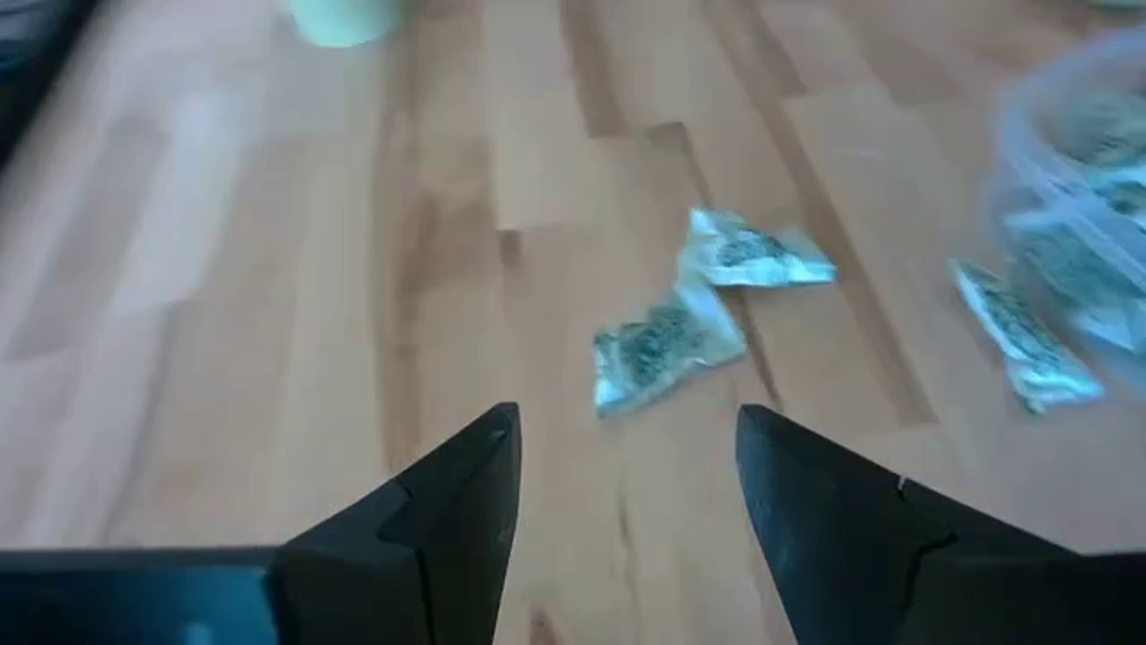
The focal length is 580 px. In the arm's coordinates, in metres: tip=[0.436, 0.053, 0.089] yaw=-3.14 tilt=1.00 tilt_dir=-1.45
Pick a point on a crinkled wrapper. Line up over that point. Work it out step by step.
Crinkled wrapper: pixel (1051, 378)
Going straight down, the gripper lands at: (659, 544)
Error right in the image: about 0.119 m
Error up in the image: about 0.039 m
Image right, in the arm's axes = (cos(yaw), sin(yaw)) = (cos(-3.14), sin(-3.14)) = (-1.000, -0.002)
Image up, in the arm's axes = (-sin(yaw), cos(yaw)) = (0.002, -1.000)
Move = error right * image right + error up * image up = 0.119 * (-1.000, -0.002) + 0.039 * (0.002, -1.000) = (-0.119, -0.039) m
New position = tip + move = (0.436, 0.053) + (-0.119, -0.039) = (0.317, 0.014) m
Length of the move = sqrt((-0.119)^2 + (-0.039)^2) = 0.125 m
Lined up before the move (within 0.02 m)? 0.125 >= 0.02, so no
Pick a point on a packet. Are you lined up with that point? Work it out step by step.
Packet: pixel (686, 339)
Going straight down, the gripper lands at: (659, 544)
Error right in the image: about 0.015 m
Error up in the image: about 0.065 m
Image right, in the arm's axes = (cos(yaw), sin(yaw)) = (cos(-3.14), sin(-3.14)) = (-1.000, -0.002)
Image up, in the arm's axes = (-sin(yaw), cos(yaw)) = (0.002, -1.000)
Move = error right * image right + error up * image up = 0.015 * (-1.000, -0.002) + 0.065 * (0.002, -1.000) = (-0.015, -0.065) m
New position = tip + move = (0.436, 0.053) + (-0.015, -0.065) = (0.421, -0.012) m
Length of the move = sqrt((-0.015)^2 + (-0.065)^2) = 0.067 m
Lined up (within 0.02 m)? 0.067 >= 0.02, so no
